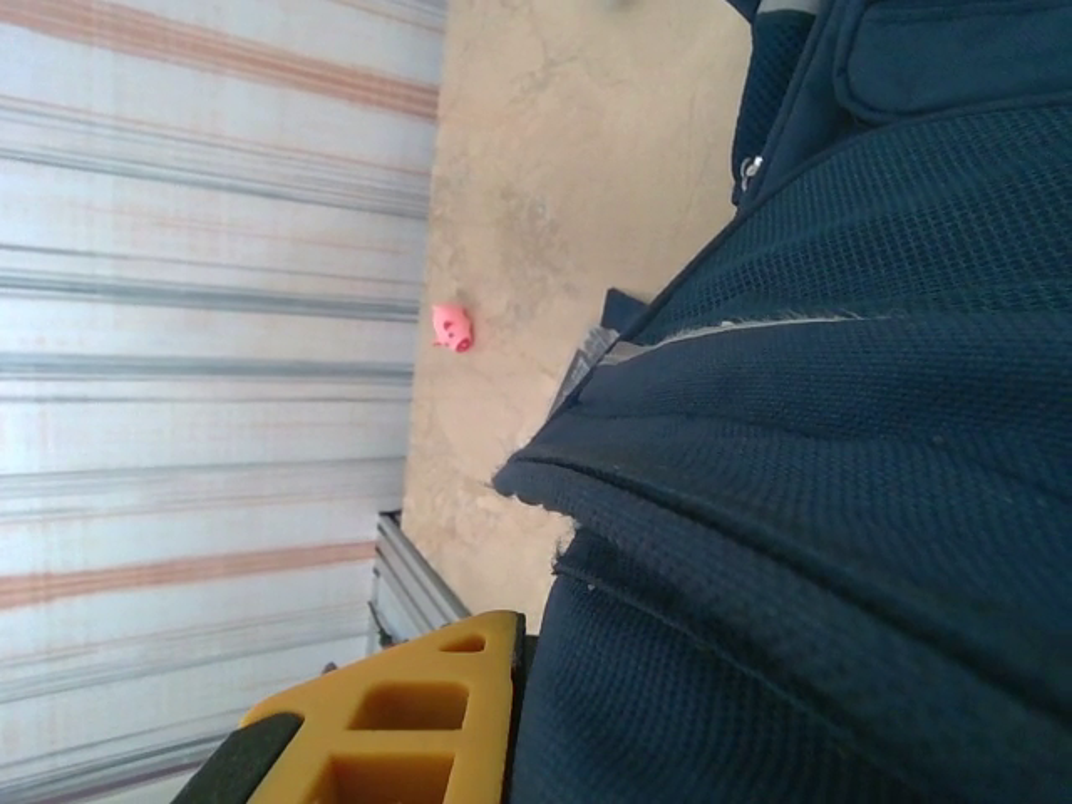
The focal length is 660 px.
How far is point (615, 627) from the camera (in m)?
0.069
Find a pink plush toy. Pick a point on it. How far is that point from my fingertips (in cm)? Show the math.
Where the fingertips would meet: at (536, 635), depth ≈ 9.4 cm
Pink plush toy: at (453, 325), depth ≈ 57.5 cm
Forward = object depth - fingertip depth = 57.5 - 9.4 = 48.1 cm
Right of the fingertips ≈ -6.9 cm
Down from the fingertips ≈ -9.7 cm
Straight-line distance = sqrt(forward^2 + right^2 + down^2) = sqrt(48.1^2 + (-6.9)^2 + (-9.7)^2) = 49.6 cm
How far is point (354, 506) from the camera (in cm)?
78.3
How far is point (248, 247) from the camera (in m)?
0.641
